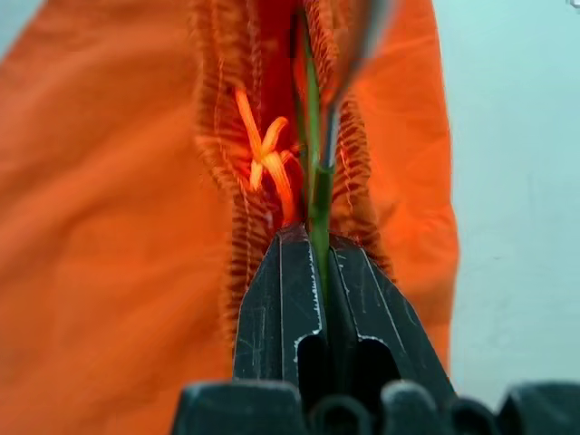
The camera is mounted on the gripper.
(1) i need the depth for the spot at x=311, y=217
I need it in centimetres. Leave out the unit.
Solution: 9.1
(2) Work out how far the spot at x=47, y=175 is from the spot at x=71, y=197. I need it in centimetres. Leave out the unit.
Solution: 2.2
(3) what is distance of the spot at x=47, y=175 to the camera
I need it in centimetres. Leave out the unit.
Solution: 18.6
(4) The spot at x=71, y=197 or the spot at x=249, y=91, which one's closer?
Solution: spot at x=249, y=91
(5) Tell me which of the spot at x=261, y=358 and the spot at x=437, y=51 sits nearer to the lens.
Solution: spot at x=261, y=358
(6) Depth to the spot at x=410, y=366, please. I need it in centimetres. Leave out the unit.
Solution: 5.6
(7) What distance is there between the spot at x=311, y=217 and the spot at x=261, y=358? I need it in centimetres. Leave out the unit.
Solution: 4.2
